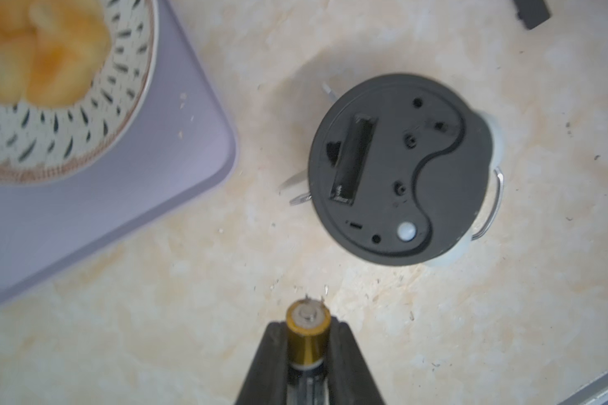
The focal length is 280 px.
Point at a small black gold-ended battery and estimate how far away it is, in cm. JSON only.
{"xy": [307, 313], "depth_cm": 8.3}
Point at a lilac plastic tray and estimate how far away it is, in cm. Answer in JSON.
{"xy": [1, 235], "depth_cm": 22.4}
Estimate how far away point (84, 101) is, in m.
0.205
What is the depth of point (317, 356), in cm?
7.4
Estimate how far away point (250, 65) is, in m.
0.217
